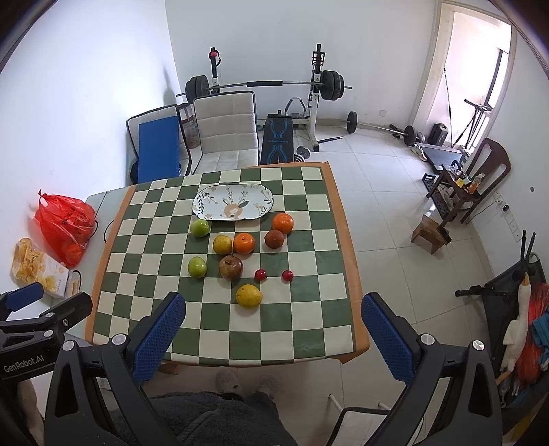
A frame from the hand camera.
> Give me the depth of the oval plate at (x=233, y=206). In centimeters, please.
71.0 centimeters
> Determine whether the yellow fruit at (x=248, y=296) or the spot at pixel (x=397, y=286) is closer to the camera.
the yellow fruit at (x=248, y=296)
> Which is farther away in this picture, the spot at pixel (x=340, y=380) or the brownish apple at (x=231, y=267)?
the spot at pixel (x=340, y=380)
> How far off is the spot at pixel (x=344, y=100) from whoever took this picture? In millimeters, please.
2119 millimeters
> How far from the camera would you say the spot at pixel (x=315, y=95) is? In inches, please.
71.5 inches
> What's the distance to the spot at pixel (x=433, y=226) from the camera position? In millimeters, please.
1296 millimeters
